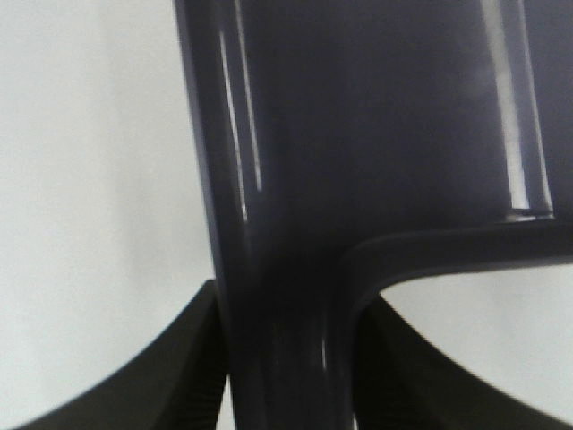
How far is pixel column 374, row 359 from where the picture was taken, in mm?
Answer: ~90 mm
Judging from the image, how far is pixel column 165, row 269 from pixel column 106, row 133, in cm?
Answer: ~6 cm
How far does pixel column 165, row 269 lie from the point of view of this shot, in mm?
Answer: ~184 mm
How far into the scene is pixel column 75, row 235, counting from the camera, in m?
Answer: ~0.18 m
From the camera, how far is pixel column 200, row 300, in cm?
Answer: ~10 cm
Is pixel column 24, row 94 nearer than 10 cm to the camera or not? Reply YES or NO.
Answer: NO
